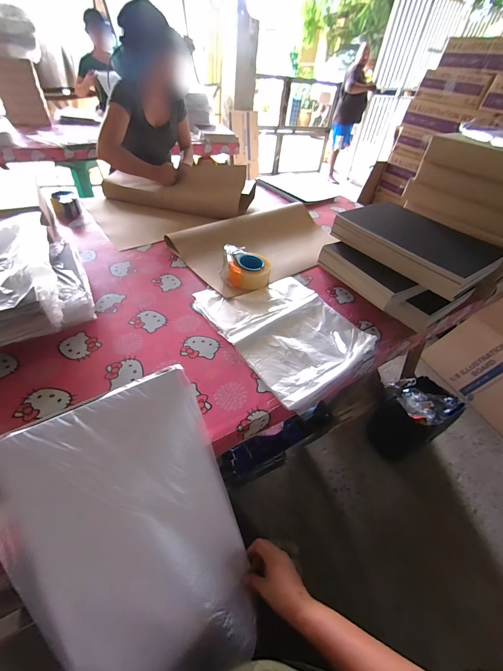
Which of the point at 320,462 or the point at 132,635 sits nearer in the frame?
the point at 132,635

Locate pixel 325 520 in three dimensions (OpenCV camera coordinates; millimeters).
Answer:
(297, 741, 1118)

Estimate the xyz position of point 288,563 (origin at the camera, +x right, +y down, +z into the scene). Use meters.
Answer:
(0.058, 0.365, 0.448)

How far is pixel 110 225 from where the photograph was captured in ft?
3.34

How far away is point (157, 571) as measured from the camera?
0.35 metres

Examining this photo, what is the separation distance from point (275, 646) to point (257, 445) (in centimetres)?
50.3

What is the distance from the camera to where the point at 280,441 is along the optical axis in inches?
41.71

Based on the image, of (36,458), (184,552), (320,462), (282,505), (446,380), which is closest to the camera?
(36,458)

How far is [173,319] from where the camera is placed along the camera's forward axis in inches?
27.46

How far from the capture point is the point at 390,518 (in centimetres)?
118.2

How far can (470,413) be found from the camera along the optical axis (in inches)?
61.28

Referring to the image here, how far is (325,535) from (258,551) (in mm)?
791

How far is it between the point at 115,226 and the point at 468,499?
74.44 inches

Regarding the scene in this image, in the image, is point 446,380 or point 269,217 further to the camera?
point 446,380

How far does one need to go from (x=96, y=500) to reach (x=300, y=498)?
1.03 meters

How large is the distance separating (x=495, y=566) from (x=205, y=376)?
1.42 metres

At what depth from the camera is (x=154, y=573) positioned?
352 mm

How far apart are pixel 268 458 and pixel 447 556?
0.78 m

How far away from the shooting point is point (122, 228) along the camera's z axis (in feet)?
3.32

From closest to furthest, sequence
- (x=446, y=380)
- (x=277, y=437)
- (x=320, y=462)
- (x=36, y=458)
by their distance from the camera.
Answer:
(x=36, y=458)
(x=277, y=437)
(x=320, y=462)
(x=446, y=380)

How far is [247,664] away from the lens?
0.34m

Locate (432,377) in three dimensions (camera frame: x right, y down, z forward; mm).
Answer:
(1152, 267, 1793)
